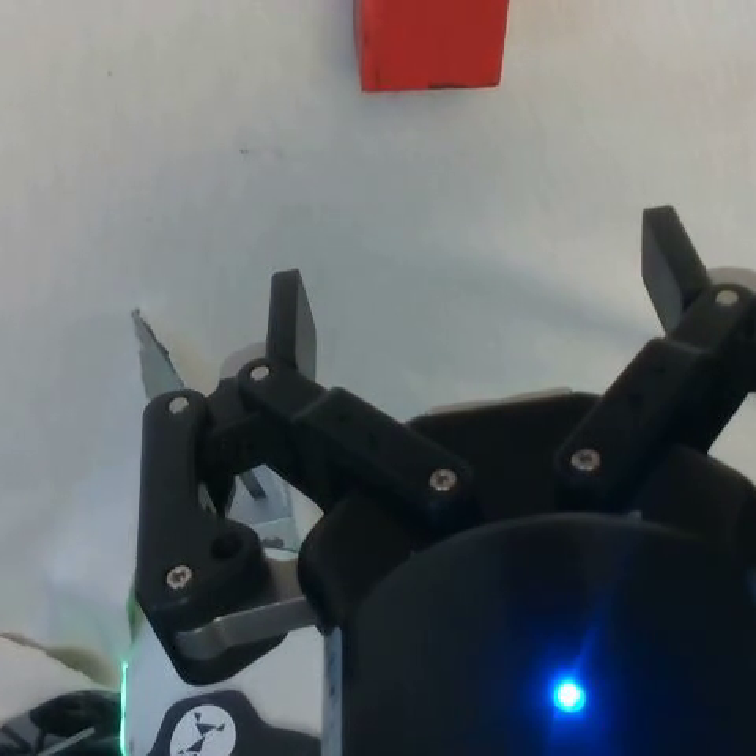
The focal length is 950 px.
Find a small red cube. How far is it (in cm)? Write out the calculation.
Location: (432, 43)
Endpoints: (356, 46), (503, 46)
Apparent span = 503 - 356 = 147 px
Physical span ~ 5.0 cm
Distance from the camera = focal length * physical span / apparent span = 950 * 5.0 / 147 = 32.3 cm
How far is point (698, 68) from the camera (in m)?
0.394
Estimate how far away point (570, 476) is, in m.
0.132
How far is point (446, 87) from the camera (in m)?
0.337
